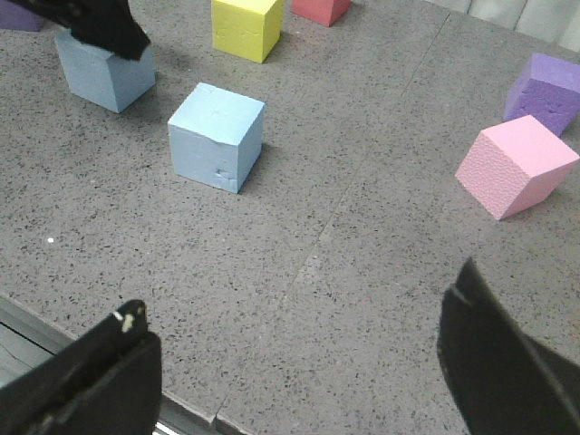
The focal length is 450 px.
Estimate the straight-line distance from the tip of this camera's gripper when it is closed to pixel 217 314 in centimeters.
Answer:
21.6

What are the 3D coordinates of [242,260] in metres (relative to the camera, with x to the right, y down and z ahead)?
(-0.035, 0.042, 0.351)

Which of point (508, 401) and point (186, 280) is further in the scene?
point (186, 280)

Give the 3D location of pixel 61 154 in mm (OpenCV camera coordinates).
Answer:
(-200, -46, 398)

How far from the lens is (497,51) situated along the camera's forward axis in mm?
598

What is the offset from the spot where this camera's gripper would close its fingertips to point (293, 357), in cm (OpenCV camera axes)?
(0.1, 7.1, 19.1)

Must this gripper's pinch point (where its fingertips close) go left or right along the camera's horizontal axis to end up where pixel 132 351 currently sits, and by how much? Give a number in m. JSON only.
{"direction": "left", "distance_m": 0.037}

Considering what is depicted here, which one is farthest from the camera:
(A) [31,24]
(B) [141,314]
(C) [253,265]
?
(A) [31,24]

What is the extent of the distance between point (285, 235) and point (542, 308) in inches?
8.31

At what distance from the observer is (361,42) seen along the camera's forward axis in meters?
0.572

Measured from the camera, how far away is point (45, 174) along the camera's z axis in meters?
0.382

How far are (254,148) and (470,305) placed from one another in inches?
12.21

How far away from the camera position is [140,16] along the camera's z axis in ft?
1.803

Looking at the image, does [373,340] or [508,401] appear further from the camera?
[373,340]

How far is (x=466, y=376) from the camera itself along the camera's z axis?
10.0 cm

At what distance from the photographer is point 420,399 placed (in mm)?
300

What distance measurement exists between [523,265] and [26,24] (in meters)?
0.562

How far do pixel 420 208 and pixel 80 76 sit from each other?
13.42 inches

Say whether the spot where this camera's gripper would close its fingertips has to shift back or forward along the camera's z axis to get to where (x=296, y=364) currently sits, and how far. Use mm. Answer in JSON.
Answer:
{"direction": "forward", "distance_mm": 188}

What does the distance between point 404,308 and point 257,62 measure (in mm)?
325

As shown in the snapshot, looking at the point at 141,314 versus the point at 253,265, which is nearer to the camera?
the point at 141,314

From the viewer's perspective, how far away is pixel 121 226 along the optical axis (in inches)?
14.09

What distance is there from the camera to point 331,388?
0.976 ft

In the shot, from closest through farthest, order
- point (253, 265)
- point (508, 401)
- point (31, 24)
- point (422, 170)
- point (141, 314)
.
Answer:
1. point (508, 401)
2. point (141, 314)
3. point (253, 265)
4. point (422, 170)
5. point (31, 24)

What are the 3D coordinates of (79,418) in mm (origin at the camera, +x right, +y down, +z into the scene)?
(-36, 36, 78)

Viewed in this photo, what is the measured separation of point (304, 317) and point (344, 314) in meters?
0.031

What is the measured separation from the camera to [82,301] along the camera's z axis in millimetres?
316
